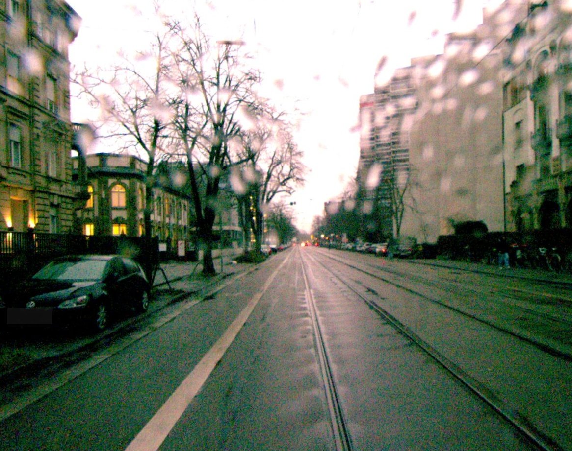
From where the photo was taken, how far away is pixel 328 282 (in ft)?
58.3

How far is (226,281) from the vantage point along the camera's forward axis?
20.4 meters

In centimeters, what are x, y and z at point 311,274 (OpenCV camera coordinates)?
(134, 251, 2235)

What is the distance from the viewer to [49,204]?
2748 centimetres

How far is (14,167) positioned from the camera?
24.8 meters

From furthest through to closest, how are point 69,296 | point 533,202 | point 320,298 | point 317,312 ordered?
1. point 533,202
2. point 320,298
3. point 317,312
4. point 69,296

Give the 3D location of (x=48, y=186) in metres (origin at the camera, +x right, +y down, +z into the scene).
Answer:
(-13.57, -2.19, 27.43)

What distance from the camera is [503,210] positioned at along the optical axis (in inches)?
1629

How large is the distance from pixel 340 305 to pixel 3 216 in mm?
19630

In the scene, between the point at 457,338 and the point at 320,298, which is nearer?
the point at 457,338

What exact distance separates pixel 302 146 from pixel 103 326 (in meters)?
41.8

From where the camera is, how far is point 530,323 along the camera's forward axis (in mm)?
8281

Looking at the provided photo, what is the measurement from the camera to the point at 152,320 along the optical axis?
1086cm

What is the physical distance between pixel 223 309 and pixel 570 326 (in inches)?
319

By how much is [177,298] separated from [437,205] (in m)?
56.1

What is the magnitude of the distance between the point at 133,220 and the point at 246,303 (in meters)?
31.6

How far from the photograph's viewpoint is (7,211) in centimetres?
2392

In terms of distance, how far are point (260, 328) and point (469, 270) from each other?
16.7 meters

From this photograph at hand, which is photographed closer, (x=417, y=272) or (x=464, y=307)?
(x=464, y=307)

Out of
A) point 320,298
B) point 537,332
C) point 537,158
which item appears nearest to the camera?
point 537,332

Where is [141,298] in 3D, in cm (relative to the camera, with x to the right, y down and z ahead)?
(-348, 182, 1124)

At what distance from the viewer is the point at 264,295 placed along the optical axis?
47.2 ft

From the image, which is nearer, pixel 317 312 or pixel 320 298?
pixel 317 312
